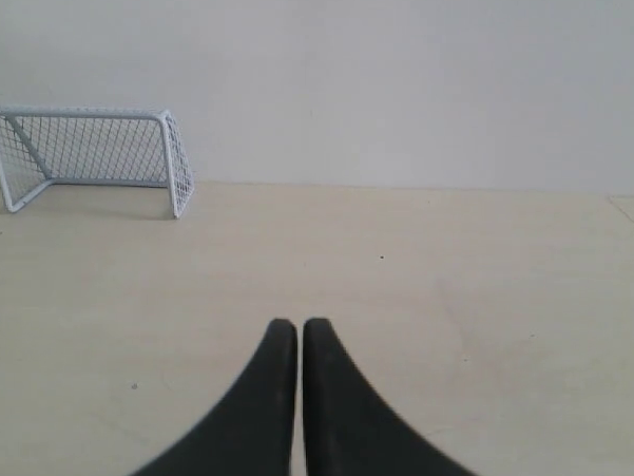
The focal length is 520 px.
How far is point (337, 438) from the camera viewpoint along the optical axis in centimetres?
7.2

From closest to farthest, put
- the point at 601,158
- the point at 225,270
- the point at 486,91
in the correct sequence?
the point at 225,270, the point at 486,91, the point at 601,158

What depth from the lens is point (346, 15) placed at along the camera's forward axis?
1.857ft

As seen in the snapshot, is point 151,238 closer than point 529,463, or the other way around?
point 529,463

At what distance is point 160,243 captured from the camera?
0.553 metres

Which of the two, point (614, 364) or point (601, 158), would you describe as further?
point (601, 158)

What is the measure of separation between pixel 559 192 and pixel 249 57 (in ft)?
1.396

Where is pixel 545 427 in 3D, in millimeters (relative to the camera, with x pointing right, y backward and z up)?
(154, -362, -127)

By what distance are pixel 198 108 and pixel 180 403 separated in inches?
15.02

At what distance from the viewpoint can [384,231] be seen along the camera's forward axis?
1.917ft

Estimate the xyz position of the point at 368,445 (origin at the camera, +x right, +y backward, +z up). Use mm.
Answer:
(7, -70, -27)

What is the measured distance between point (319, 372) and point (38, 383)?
36.5cm

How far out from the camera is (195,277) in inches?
19.75

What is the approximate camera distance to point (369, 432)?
7.4 centimetres

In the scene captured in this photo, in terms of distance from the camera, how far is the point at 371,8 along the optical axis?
0.562m

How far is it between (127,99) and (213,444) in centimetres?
63.1

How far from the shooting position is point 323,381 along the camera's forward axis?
0.089m

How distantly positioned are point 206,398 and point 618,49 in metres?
0.560

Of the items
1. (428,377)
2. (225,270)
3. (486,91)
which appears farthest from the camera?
(486,91)

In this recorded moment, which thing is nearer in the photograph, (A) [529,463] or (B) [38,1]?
(A) [529,463]

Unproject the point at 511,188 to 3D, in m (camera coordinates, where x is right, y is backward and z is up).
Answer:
(0.250, -0.675, 0.064)

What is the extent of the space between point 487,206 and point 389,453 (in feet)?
2.007

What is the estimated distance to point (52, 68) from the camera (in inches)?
24.05
